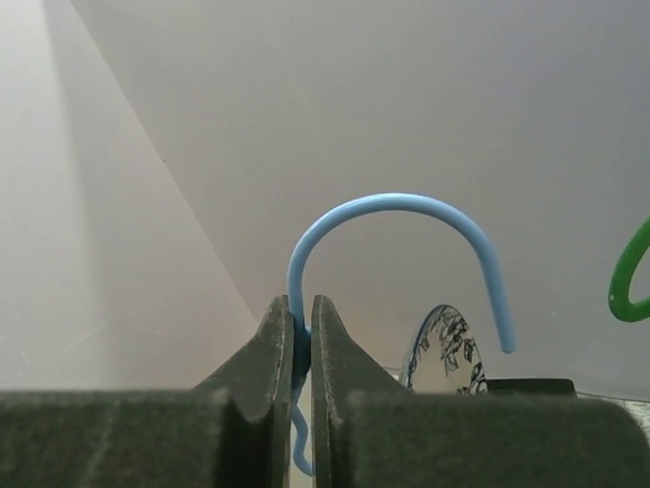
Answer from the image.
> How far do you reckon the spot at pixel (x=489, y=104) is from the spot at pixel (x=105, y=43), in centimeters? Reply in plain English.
Straight-line distance, the spot at pixel (x=489, y=104) to the spot at pixel (x=105, y=43): 69.9 cm.
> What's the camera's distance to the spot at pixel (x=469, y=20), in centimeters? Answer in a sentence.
The distance from the camera to the spot at pixel (x=469, y=20) is 57.1 cm.
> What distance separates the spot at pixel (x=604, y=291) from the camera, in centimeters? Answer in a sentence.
Seen from the camera, the spot at pixel (x=604, y=291) lies at a depth of 66.6 cm.
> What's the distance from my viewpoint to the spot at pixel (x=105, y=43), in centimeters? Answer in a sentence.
The spot at pixel (x=105, y=43) lies at roughly 88.5 cm from the camera.
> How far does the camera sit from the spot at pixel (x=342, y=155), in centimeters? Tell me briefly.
The spot at pixel (x=342, y=155) sits 76.5 cm from the camera.
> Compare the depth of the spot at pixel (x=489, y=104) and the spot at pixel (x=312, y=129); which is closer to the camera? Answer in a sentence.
Of the spot at pixel (x=489, y=104) and the spot at pixel (x=312, y=129), the shallower in depth is the spot at pixel (x=489, y=104).
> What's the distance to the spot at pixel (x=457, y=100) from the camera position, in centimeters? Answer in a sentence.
The photo places the spot at pixel (x=457, y=100) at a depth of 62.9 cm.
